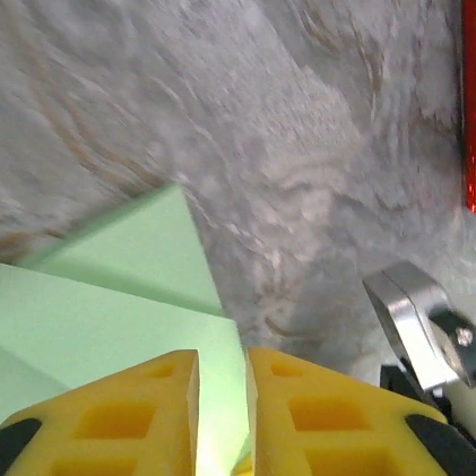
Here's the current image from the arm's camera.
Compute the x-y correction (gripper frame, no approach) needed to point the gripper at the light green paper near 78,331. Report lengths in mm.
left by 45, down by 26
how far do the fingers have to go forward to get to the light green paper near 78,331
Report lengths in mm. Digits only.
41
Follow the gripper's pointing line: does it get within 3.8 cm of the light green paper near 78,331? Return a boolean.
false
